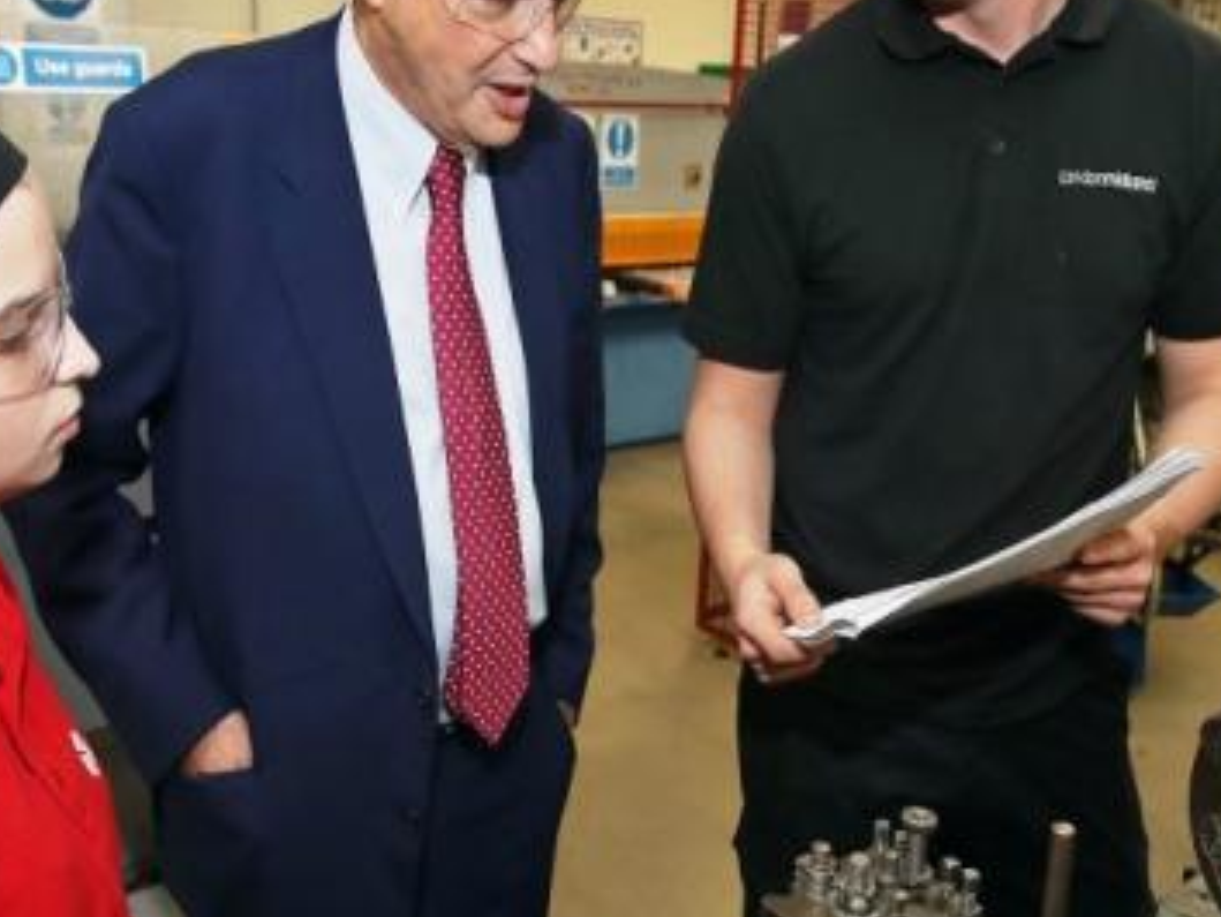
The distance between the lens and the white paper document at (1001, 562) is 0.986 m.
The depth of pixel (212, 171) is 1.093 m.
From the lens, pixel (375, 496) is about 1.126 m away.
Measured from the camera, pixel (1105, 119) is 1.257 m away.
